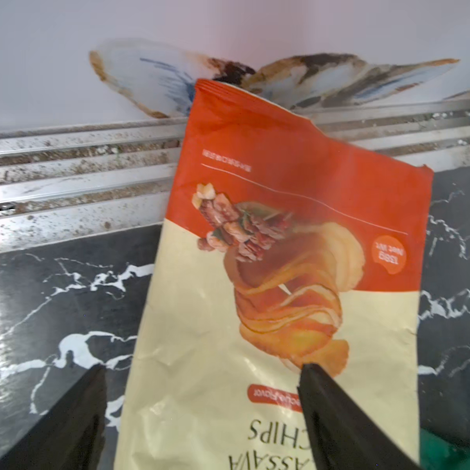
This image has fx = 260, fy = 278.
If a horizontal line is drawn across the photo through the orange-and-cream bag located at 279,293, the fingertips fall below it.
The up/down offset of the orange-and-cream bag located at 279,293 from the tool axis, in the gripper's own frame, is 0.02 m down.
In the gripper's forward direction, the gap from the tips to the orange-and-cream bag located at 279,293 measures 0.07 m.
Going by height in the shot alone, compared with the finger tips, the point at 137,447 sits lower.
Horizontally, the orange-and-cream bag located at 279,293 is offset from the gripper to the right.
